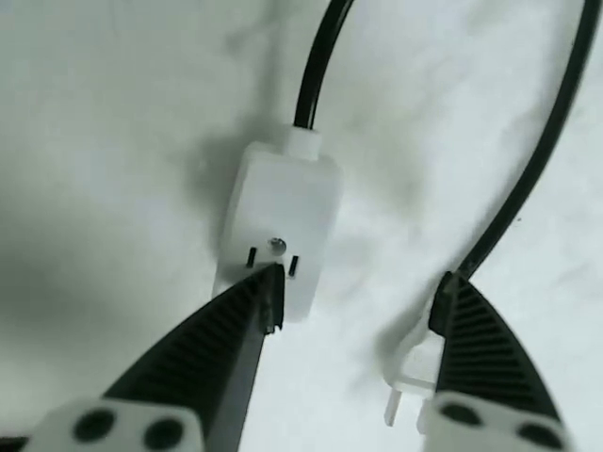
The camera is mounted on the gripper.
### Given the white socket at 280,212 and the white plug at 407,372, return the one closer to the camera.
white socket

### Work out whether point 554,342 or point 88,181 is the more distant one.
point 554,342

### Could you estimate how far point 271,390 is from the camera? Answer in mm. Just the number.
162

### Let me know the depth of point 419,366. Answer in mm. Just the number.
158

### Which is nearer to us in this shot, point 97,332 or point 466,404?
point 466,404

